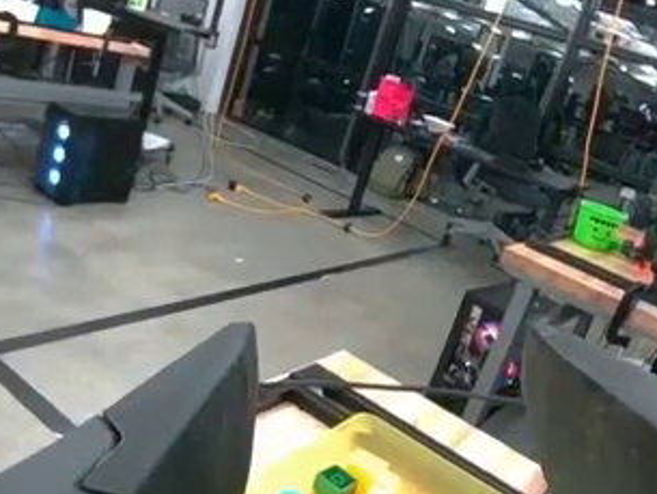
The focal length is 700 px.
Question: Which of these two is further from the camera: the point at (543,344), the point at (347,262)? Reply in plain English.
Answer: The point at (347,262) is further.

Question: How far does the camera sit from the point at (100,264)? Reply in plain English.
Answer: I'd estimate 318 centimetres.

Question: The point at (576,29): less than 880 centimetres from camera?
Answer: Yes.

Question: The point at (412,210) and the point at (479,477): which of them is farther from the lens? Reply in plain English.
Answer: Farther: the point at (412,210)

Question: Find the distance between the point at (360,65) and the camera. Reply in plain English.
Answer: Around 556 centimetres.

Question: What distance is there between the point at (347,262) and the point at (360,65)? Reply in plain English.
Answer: Just about 201 centimetres.

